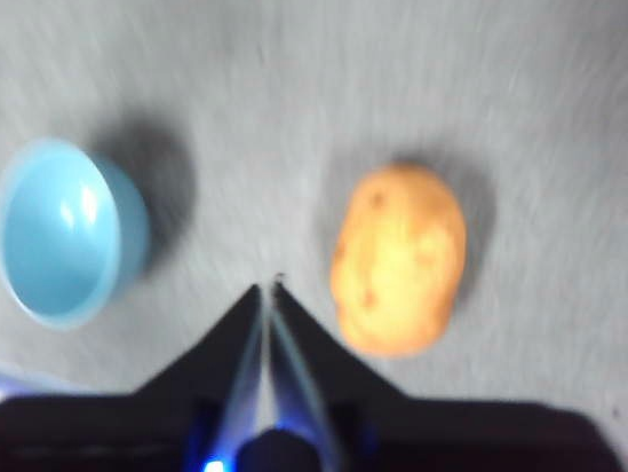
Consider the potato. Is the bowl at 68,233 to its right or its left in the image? left
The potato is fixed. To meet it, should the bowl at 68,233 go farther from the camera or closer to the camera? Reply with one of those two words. closer
